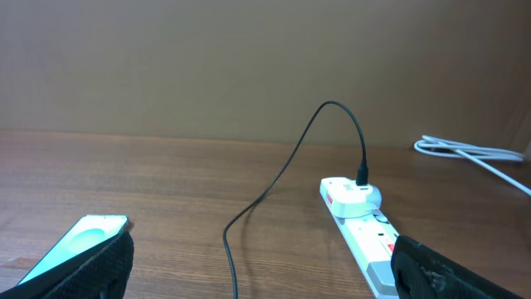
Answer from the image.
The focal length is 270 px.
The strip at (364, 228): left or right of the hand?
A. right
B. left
A. right
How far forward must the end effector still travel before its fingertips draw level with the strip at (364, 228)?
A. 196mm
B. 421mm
A. 196mm
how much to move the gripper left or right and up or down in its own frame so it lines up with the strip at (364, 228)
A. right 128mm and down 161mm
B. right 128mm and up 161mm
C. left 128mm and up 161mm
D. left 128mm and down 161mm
A. right 128mm and down 161mm
